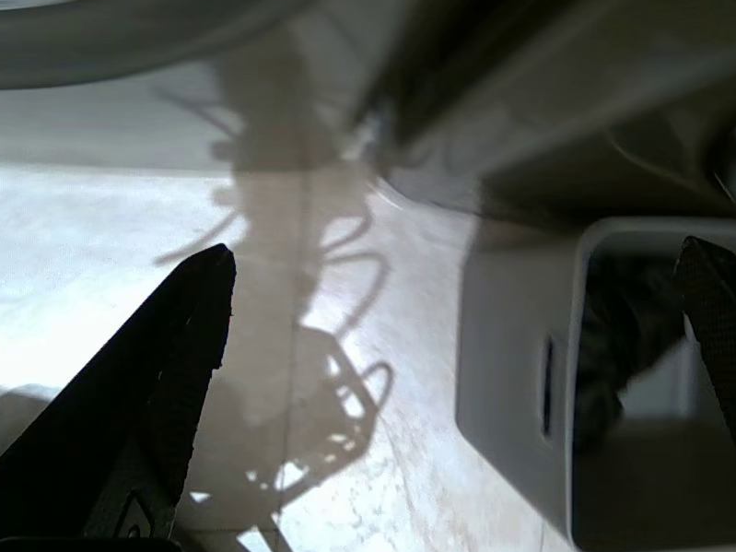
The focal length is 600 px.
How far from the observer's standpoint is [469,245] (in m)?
0.720

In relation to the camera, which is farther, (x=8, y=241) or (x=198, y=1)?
(x=8, y=241)

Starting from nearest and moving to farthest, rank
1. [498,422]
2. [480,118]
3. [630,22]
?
[630,22] < [480,118] < [498,422]

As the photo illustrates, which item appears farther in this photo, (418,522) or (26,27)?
(418,522)

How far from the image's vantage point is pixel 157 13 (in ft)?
0.956

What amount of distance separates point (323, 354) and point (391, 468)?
0.531 feet

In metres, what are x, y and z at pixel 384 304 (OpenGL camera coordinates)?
(0.021, -0.034, -0.707)

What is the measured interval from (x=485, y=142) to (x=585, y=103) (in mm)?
112

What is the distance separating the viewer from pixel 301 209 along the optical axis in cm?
68.5

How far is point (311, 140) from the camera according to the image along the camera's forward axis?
1.786 feet

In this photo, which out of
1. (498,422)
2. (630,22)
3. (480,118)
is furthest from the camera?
(498,422)

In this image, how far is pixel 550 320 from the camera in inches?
18.01

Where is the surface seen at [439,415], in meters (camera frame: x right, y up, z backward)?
(0.089, -0.172, -0.725)

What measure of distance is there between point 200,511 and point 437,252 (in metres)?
0.400

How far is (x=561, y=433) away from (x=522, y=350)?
9.9 centimetres

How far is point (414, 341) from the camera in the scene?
28.10 inches

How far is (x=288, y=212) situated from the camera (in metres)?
0.683

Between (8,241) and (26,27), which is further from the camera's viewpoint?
(8,241)

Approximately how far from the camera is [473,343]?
2.146 ft

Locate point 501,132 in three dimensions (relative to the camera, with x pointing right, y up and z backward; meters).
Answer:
(0.090, 0.097, -0.392)

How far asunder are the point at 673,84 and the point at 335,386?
0.514 meters

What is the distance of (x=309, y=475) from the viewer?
2.269 ft

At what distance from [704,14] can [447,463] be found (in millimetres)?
612
